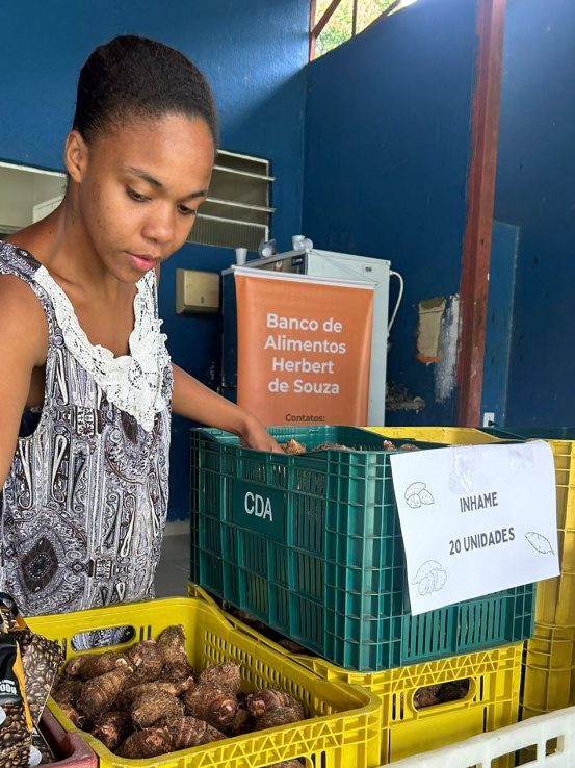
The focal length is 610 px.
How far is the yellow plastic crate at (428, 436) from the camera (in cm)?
137.9
